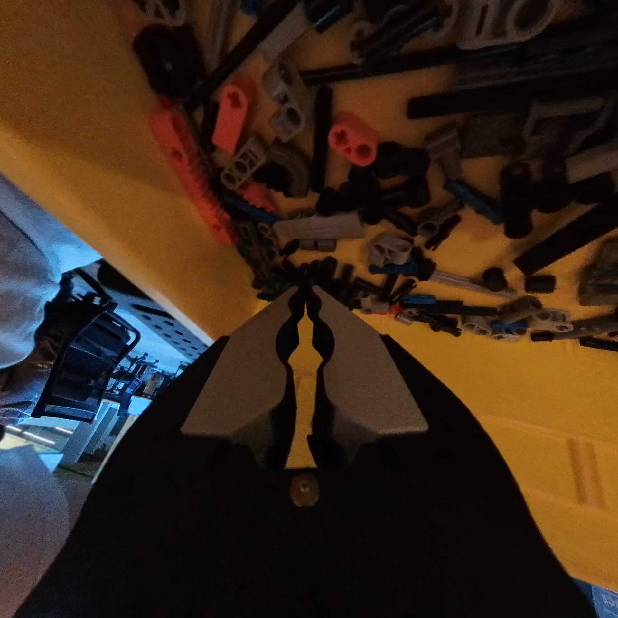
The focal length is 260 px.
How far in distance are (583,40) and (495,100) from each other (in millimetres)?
15

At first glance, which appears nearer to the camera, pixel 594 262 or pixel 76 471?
pixel 594 262

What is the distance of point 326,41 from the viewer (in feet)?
0.217

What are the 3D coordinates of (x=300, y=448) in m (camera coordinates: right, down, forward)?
(-0.004, 0.072, 0.135)

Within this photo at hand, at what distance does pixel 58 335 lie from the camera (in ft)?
4.969

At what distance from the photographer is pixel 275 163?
3.74 inches

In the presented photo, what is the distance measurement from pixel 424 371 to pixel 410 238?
0.187ft

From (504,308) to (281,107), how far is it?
12.9cm

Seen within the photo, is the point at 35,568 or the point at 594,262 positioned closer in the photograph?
the point at 594,262

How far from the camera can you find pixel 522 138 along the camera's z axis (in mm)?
68

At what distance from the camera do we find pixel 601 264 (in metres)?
0.093

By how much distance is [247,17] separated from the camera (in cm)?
6.6

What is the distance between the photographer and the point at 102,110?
0.073 m

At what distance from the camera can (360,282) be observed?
14.2 centimetres

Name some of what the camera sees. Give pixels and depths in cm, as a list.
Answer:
- wall (100, 173): 7.6 cm

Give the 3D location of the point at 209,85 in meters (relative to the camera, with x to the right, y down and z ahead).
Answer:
(-0.030, -0.068, 0.078)

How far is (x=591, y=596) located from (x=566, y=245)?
0.429m

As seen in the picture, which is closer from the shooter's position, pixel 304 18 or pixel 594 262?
pixel 304 18
